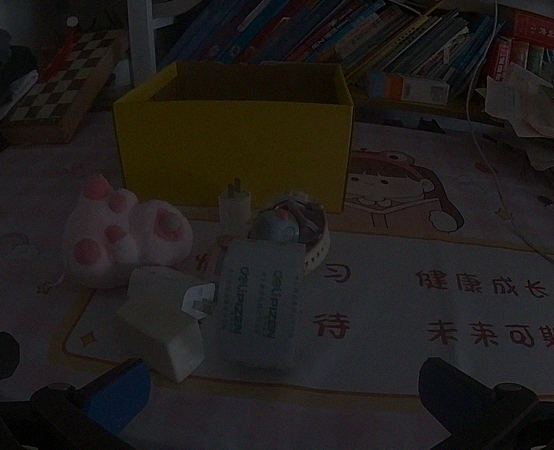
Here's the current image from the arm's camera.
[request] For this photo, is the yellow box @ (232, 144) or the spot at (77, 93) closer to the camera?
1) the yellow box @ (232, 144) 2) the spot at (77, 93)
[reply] 1) the yellow box @ (232, 144)
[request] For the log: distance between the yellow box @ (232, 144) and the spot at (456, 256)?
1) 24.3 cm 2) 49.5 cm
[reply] 1) 24.3 cm
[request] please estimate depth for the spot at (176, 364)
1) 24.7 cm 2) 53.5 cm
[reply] 1) 24.7 cm
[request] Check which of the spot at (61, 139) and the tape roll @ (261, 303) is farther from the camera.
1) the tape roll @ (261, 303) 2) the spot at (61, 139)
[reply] 2) the spot at (61, 139)
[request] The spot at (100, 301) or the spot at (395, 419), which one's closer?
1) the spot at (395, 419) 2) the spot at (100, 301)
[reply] 1) the spot at (395, 419)
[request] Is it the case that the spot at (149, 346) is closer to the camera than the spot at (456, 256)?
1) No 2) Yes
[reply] 2) Yes
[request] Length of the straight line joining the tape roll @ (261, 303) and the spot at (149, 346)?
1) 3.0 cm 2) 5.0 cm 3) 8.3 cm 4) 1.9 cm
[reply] 3) 8.3 cm
